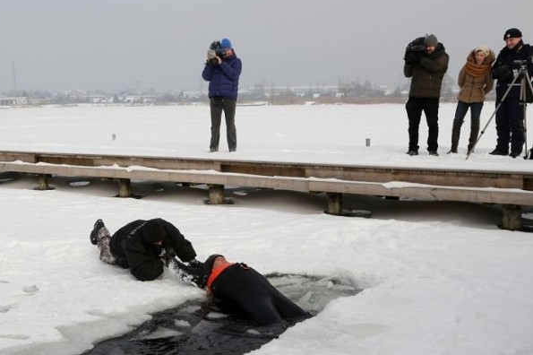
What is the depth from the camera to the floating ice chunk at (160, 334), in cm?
509.2
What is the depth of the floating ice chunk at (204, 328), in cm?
520.9
